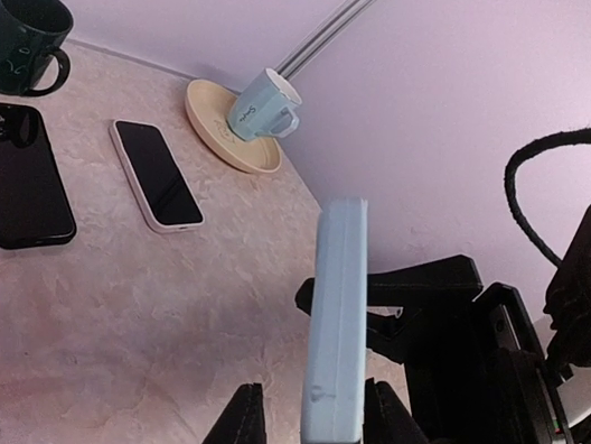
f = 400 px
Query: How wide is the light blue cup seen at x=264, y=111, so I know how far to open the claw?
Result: Around 122mm
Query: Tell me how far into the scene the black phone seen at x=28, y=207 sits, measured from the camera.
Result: Around 257mm
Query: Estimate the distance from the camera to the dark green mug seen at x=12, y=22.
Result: Around 252mm
